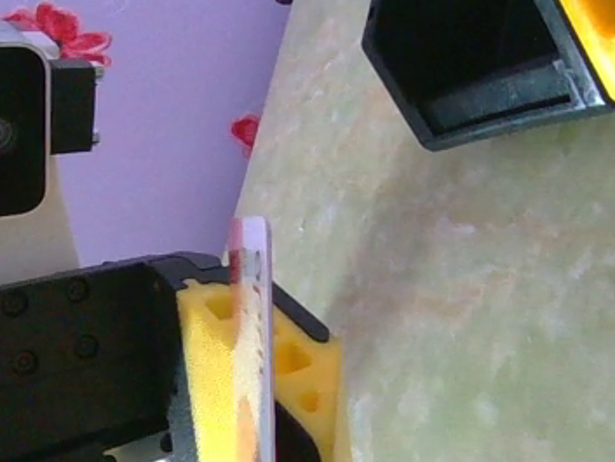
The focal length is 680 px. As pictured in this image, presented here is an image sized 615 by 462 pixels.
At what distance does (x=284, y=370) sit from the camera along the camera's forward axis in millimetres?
148

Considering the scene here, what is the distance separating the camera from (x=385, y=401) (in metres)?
0.39

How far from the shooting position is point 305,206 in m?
0.56

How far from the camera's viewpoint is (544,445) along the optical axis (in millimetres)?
280

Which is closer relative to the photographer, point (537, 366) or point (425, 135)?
point (537, 366)

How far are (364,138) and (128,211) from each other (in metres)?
0.37

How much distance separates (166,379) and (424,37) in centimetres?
24.2

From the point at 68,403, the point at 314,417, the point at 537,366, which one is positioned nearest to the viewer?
the point at 314,417

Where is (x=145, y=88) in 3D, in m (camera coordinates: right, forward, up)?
(-0.184, 0.764, 0.162)

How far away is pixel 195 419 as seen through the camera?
0.532ft

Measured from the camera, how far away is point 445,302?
36.4 cm

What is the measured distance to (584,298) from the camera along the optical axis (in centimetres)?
28.2

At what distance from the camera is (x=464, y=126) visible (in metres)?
0.33

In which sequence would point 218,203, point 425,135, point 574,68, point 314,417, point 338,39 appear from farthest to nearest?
point 218,203
point 338,39
point 425,135
point 574,68
point 314,417

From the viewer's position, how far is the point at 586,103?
0.27m

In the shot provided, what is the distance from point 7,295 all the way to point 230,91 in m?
0.67

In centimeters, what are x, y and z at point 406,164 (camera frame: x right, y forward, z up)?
(6.2, 43.7, 4.2)

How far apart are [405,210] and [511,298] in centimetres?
11.6

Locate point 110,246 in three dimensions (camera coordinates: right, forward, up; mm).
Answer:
(-225, 761, -18)

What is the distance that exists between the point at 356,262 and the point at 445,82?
0.490 feet

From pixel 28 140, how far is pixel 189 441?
8.4cm

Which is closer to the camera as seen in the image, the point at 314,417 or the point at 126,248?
the point at 314,417

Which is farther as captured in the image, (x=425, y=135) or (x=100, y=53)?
(x=100, y=53)
